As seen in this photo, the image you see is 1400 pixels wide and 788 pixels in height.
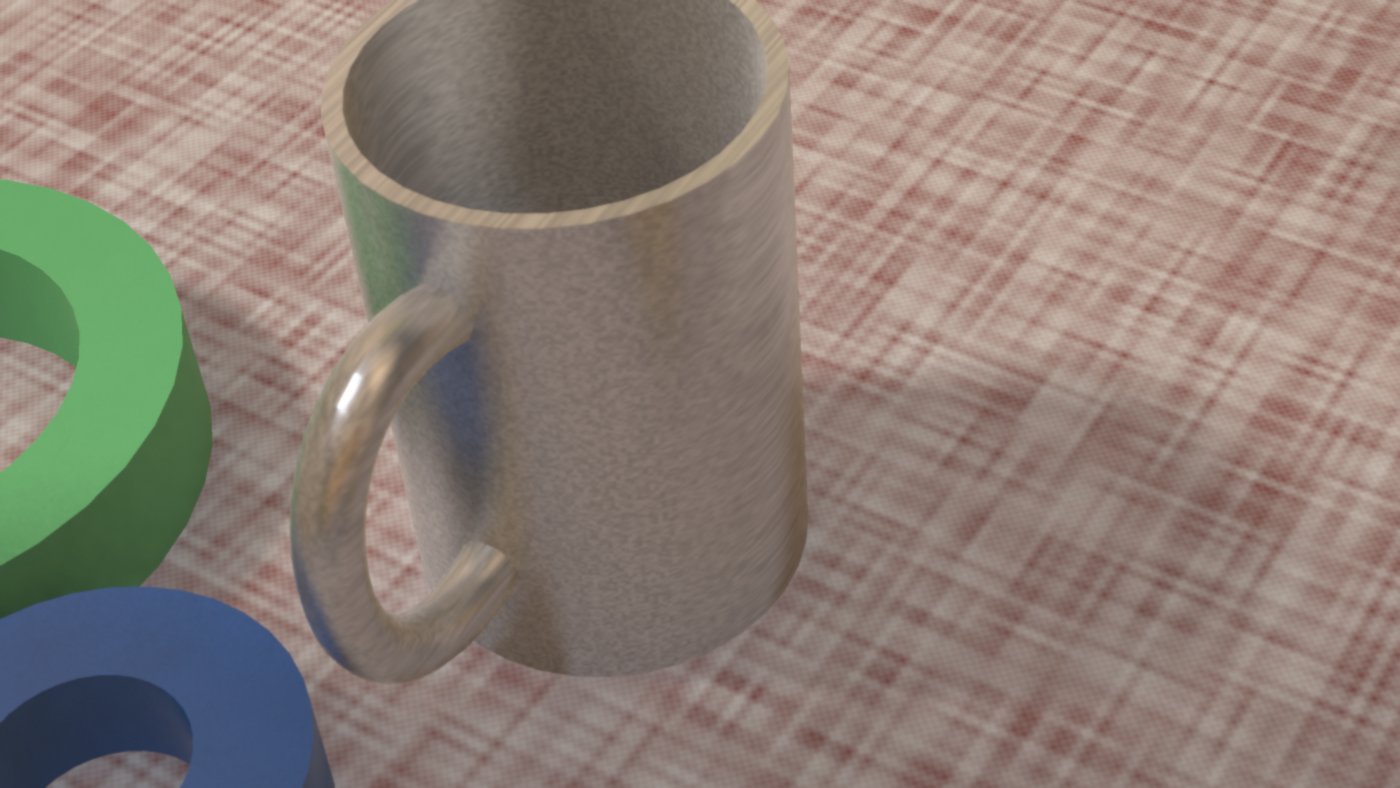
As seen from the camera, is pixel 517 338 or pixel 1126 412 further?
pixel 1126 412

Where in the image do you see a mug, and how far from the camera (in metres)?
(561, 335), 0.301 metres

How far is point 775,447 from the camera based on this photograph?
0.340 meters

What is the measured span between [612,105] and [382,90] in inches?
1.59

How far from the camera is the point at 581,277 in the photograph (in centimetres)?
29.5

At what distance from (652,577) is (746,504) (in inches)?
0.71

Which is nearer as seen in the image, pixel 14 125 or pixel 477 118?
pixel 477 118

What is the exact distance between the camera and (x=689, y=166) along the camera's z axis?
0.354 m

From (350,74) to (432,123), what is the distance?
0.027m

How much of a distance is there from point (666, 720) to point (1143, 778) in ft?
0.239

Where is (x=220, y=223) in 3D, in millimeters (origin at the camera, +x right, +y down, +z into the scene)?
(-95, -34, 441)

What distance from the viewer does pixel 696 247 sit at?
0.981ft

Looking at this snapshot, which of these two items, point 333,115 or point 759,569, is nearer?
point 333,115

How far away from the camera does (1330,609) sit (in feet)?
1.160

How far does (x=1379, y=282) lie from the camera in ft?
1.337

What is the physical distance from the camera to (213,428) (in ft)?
1.309

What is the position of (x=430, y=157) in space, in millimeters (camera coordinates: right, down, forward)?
(-42, -37, 345)

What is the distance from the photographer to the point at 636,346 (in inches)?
12.02
